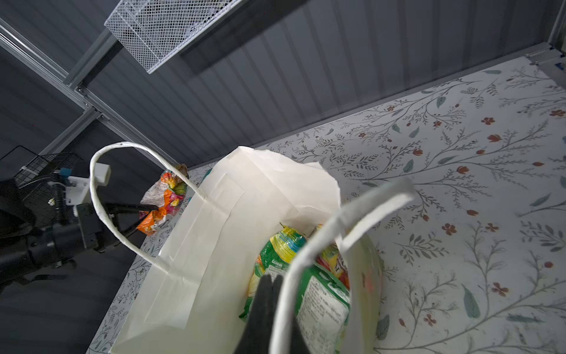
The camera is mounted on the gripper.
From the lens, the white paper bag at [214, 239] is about 25.1 centimeters away.
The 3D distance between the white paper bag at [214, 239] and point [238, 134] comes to 53.7 centimeters.
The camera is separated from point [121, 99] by 70.6 centimeters.
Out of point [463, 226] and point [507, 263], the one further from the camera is point [463, 226].
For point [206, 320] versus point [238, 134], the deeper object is point [238, 134].
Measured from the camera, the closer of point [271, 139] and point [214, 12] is point [214, 12].
